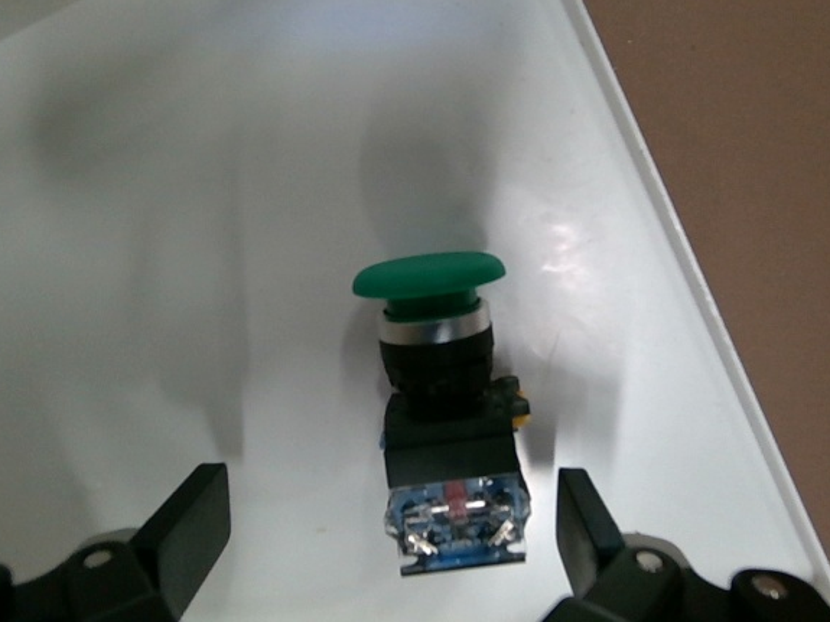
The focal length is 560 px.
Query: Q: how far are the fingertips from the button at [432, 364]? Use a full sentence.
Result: Measured at the fingertips, my distance to the button at [432, 364] is 4.8 centimetres.
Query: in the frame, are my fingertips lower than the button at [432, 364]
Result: Yes.
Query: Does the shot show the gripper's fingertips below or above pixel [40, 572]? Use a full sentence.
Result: The gripper's fingertips appear above pixel [40, 572] in the shot.
